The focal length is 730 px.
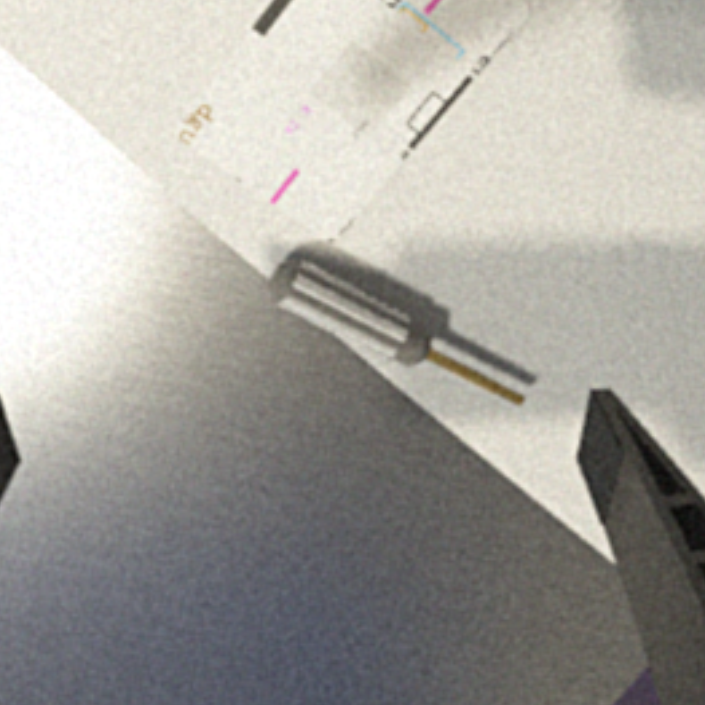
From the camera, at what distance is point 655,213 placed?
7.87 inches

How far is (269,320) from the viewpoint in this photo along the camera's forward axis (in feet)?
0.714

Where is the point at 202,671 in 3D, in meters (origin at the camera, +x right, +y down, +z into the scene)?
(-0.071, 0.155, 0.322)

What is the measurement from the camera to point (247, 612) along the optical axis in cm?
29.5

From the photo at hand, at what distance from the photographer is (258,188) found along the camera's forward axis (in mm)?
194

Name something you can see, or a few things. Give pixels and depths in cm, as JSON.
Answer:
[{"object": "screwdriver", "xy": [365, 323], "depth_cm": 20.3}, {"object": "card", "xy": [352, 62], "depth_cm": 17.6}]

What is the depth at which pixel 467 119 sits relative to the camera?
185mm

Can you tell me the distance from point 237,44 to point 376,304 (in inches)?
3.22

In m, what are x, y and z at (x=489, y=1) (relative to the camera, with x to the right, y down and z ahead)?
(0.035, -0.089, 0.167)

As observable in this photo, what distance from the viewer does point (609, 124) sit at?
0.185 m

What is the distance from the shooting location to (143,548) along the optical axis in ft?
0.897

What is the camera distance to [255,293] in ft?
0.698
